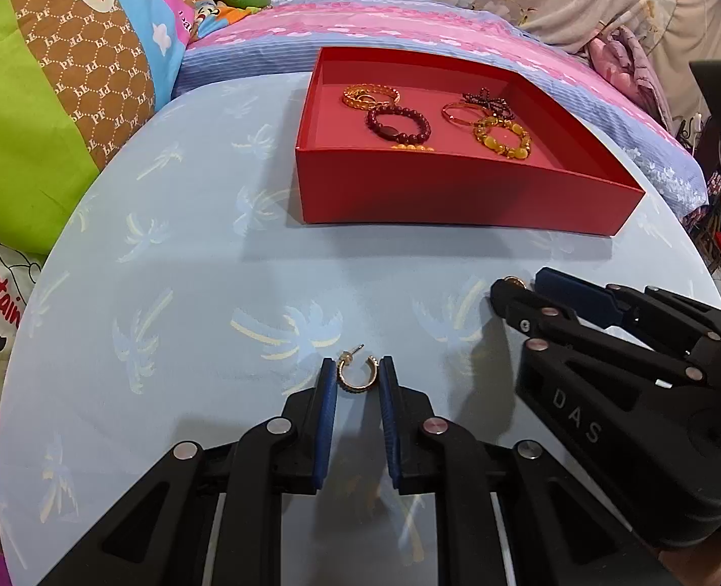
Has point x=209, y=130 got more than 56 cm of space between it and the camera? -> No.
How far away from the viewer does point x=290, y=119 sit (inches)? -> About 9.7 in.
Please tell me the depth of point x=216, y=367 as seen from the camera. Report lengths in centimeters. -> About 12.5 cm.
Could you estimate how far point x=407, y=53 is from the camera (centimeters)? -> About 26.7 cm.
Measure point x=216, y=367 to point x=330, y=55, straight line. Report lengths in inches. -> About 12.8 in.
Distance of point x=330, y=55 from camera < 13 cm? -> No.
